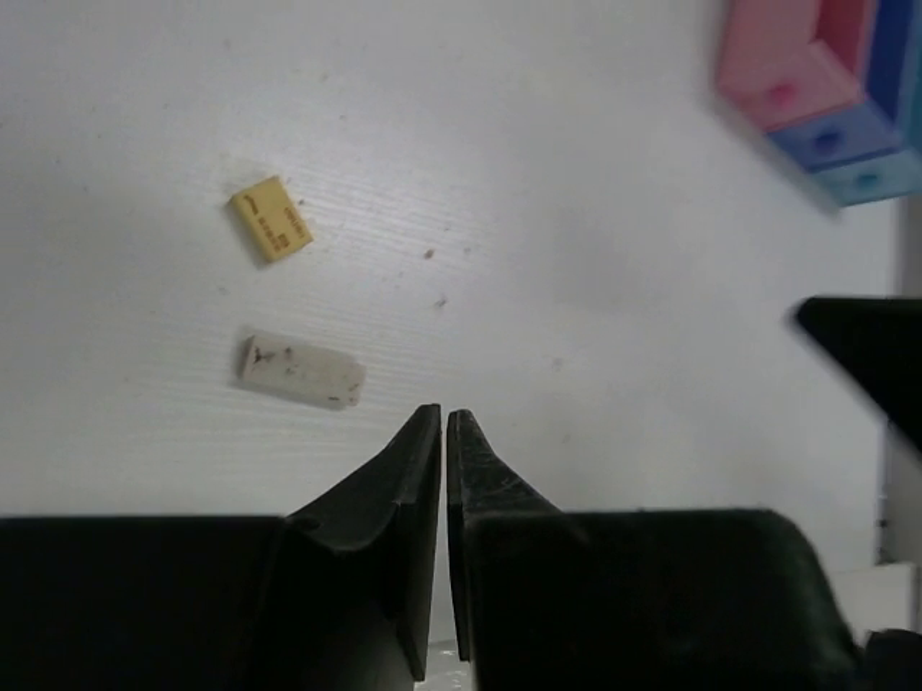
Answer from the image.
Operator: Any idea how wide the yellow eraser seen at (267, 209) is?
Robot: 2.2 cm.
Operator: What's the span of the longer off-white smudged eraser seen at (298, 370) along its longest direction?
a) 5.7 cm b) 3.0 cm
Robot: a
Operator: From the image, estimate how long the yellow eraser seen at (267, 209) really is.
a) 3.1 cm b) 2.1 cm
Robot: a
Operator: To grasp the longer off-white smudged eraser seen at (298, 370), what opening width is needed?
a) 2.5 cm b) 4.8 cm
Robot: a
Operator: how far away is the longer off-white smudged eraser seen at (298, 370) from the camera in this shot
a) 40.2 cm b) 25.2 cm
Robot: b
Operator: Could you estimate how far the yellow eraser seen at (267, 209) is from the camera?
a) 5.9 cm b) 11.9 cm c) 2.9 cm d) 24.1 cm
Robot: d
